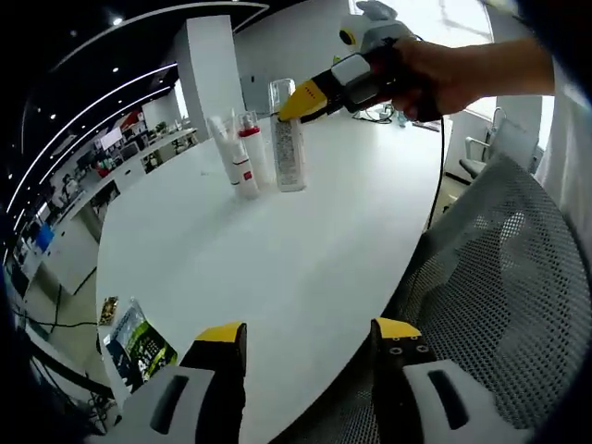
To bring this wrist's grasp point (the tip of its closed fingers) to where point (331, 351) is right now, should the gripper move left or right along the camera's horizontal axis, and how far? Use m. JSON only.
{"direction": "right", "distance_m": 0.028}

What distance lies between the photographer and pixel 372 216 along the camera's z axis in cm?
29.8

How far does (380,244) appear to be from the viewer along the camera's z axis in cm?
25.4

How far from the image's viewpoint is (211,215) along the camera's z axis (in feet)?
1.17

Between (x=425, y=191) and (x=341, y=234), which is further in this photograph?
(x=425, y=191)

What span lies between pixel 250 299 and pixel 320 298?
8.2 centimetres

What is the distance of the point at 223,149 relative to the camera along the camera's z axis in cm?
31.1

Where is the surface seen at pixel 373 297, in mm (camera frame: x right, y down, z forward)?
(75, 71, 200)

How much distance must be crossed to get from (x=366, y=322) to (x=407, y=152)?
1.716 ft

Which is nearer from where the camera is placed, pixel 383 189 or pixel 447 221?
pixel 447 221

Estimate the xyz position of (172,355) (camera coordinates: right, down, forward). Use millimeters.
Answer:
(-156, 143, 156)

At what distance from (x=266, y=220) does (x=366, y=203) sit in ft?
0.57

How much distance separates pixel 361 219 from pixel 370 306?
0.14 meters

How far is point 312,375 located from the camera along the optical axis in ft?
0.48

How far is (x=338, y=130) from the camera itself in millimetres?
694

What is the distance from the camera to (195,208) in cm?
38.4

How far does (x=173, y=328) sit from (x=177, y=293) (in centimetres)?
5.6

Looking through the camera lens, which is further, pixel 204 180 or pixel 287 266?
pixel 204 180

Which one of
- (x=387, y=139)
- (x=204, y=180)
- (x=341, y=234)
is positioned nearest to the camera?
(x=341, y=234)

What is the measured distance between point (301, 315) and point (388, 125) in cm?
91.7

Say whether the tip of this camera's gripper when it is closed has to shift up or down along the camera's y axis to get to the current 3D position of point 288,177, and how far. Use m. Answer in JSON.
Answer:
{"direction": "up", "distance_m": 0.106}

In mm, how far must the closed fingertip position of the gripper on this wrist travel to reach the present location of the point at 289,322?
80

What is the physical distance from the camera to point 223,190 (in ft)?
1.39

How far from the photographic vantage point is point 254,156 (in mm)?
361

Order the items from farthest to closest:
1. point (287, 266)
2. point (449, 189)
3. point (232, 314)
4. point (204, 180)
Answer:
point (449, 189) → point (204, 180) → point (287, 266) → point (232, 314)

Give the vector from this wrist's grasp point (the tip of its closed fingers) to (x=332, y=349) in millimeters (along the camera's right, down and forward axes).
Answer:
(29, 61, 40)

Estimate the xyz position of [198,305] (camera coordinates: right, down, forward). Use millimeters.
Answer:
(-137, 93, 212)
